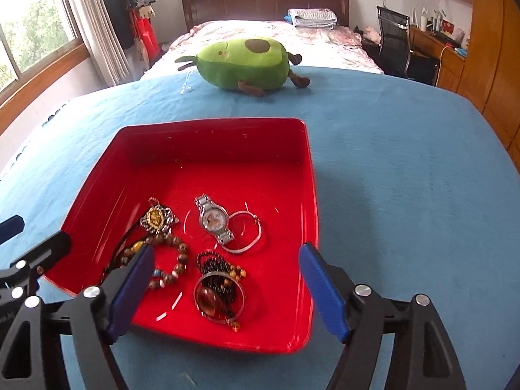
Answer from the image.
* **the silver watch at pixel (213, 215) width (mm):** 30
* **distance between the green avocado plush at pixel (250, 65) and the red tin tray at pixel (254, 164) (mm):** 199
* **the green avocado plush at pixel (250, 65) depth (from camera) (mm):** 369
